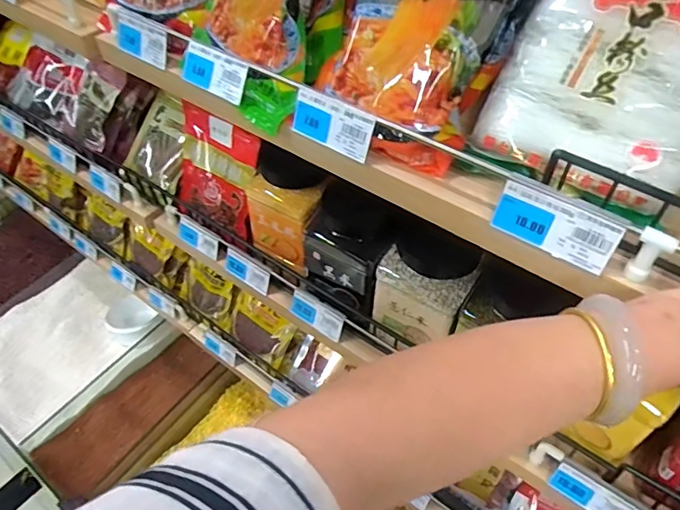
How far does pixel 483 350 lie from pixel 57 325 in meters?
1.333

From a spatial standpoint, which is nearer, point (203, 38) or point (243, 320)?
point (203, 38)

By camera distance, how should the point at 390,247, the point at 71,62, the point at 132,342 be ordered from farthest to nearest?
the point at 132,342 > the point at 71,62 > the point at 390,247

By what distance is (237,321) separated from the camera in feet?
3.282

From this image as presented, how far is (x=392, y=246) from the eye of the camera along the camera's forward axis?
0.594 metres

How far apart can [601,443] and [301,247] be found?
0.407m

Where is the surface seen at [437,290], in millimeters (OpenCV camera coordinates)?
(105, 38, 559)

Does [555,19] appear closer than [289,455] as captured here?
No

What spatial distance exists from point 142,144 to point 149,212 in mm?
124

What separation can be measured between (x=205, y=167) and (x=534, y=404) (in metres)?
0.601

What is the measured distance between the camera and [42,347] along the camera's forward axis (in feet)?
4.130

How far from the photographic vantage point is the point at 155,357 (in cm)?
131.1

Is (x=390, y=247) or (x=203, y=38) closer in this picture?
(x=203, y=38)

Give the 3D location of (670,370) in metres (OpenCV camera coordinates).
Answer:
(0.181, 0.064, 0.287)

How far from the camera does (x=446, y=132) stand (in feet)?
1.366

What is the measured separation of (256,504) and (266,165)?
1.720ft

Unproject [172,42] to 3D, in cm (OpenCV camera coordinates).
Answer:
(-18.0, -22.7, 54.1)

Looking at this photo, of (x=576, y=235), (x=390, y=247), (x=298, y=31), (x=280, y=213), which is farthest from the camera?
(x=280, y=213)

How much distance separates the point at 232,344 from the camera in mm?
986

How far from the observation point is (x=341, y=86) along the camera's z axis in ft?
1.403

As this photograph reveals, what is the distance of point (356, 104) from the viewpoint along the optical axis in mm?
429

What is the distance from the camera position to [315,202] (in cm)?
63.4

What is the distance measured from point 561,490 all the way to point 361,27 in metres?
0.497
